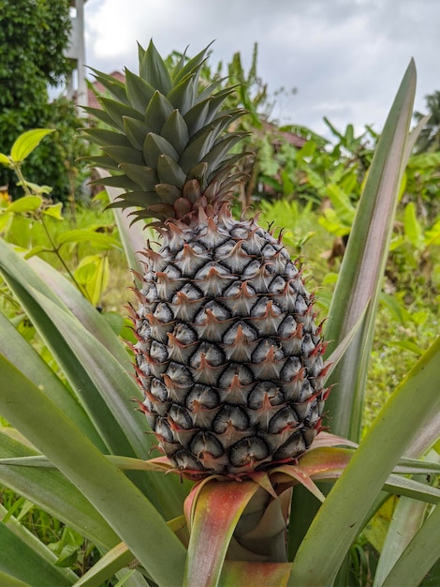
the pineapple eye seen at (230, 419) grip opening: 23 mm
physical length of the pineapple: 284 mm
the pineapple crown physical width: 110 mm
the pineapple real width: 106 mm
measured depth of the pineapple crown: 511 mm
